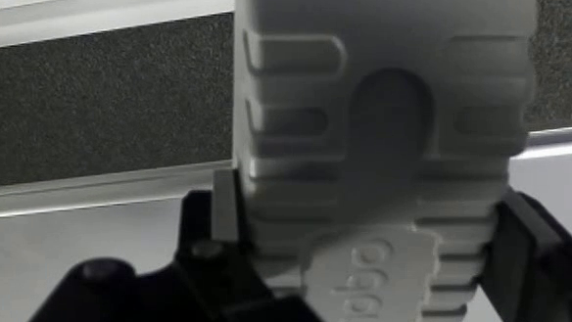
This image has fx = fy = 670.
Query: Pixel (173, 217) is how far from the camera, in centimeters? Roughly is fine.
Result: 44
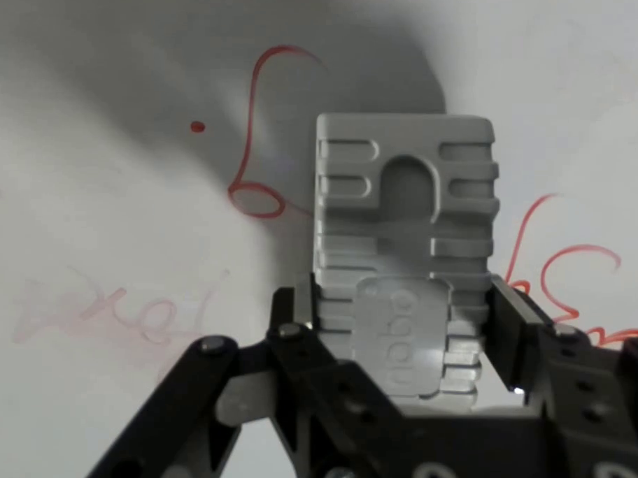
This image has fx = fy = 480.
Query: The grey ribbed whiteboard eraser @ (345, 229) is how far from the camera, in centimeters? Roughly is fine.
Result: 15
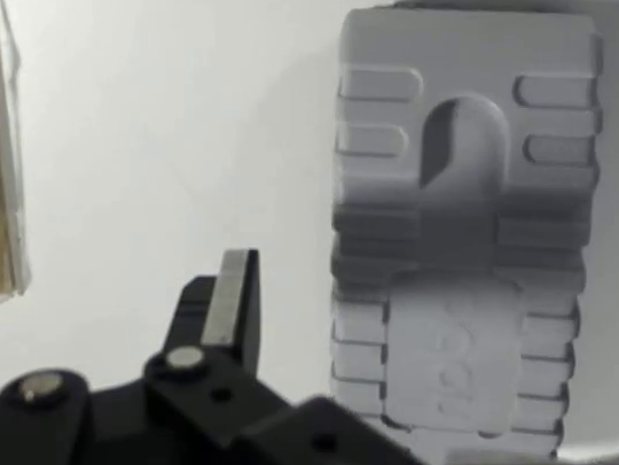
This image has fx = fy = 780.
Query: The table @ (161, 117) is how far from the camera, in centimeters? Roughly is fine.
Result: 22
